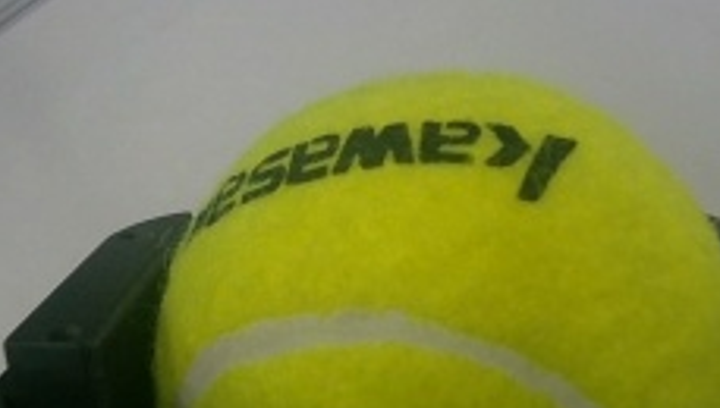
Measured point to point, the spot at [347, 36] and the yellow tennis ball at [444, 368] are 0.174 metres apart.
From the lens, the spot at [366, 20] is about 0.218 metres away.
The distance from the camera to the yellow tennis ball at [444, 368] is 0.057 metres.
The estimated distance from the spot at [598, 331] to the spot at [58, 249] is 0.182 metres.
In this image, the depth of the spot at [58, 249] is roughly 0.203 metres.
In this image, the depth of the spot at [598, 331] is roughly 0.059 metres.
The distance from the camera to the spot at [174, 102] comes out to 0.221 metres.
